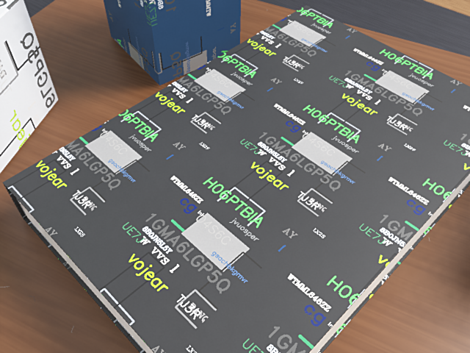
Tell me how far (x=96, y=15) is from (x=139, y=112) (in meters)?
0.16

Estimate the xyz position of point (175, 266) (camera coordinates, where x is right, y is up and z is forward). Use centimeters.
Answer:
(-2.5, -3.9, 20.7)

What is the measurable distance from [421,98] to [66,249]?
210mm

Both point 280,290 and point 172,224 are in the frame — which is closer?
point 280,290

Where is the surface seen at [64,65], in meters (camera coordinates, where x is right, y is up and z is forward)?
(-0.124, 0.081, 0.347)

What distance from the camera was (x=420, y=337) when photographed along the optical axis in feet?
0.72

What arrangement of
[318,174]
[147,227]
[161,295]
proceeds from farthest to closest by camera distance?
1. [318,174]
2. [147,227]
3. [161,295]

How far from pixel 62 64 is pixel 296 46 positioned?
0.554ft

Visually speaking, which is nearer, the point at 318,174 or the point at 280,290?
the point at 280,290

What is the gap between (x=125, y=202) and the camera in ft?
0.75

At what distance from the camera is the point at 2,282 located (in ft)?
0.77

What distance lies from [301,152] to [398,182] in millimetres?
51

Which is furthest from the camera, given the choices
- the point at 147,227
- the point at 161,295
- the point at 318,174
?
the point at 318,174

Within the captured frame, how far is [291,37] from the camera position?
0.32 m

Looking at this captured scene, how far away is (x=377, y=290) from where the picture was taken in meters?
0.23

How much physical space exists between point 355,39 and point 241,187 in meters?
0.15

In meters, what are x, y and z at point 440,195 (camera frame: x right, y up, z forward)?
(0.100, -0.009, 0.233)

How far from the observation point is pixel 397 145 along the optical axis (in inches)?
10.02

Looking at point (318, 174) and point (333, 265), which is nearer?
point (333, 265)

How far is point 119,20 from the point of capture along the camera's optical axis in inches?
13.30

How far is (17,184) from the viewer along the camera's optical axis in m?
0.23

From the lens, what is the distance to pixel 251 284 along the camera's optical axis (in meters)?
0.20

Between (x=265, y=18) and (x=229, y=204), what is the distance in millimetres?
217
